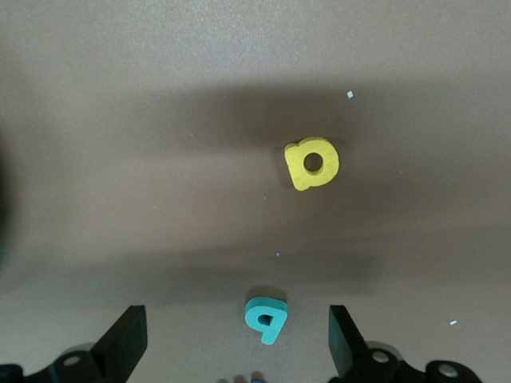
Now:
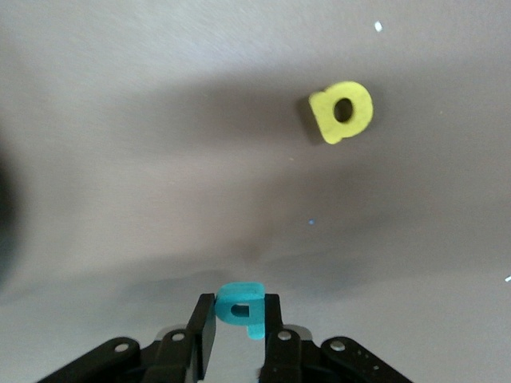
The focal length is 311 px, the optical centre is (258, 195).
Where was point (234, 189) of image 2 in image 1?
[209, 218]
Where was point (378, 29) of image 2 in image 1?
[350, 97]
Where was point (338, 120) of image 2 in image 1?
[308, 171]
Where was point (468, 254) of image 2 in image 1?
[416, 298]
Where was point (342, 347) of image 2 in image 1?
on the gripper
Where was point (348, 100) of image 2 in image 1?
[317, 154]
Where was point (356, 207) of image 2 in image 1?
[318, 245]
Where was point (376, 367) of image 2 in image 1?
on the gripper
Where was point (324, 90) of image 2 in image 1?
[297, 144]
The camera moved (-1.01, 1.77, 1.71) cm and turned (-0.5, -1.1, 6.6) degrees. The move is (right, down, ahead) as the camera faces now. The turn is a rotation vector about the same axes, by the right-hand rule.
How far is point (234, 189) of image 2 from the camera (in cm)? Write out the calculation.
Match in image 1: (209, 218)
Lens distortion: small
Corrected for the turn = (209, 218) rotated by (0.5, 1.1, -6.6) degrees = (218, 220)
Parallax in y = 220 − 189 = 31 px
Pixels from centre = 220 − 195 = 25 px
Depth = (focal length × move down − pixels from centre × move ahead) / parallax = (311 × 1.77 − 25 × 1.71) / 31 = (550.47 − 42.75) / 31 = 507.72 / 31 = 16.4 cm
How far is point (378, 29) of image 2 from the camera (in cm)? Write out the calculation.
Match in image 1: (350, 97)
Lens distortion: small
Corrected for the turn = (350, 97) rotated by (0.5, 1.1, -6.6) degrees = (345, 83)
Parallax in y = 83 − 29 = 54 px
Pixels from centre = 83 − 195 = -112 px
Depth = (focal length × move down − pixels from centre × move ahead) / parallax = (311 × 1.77 − (-112) × 1.71) / 54 = (550.47 − (-191.52)) / 54 = 741.99 / 54 = 13.7 cm
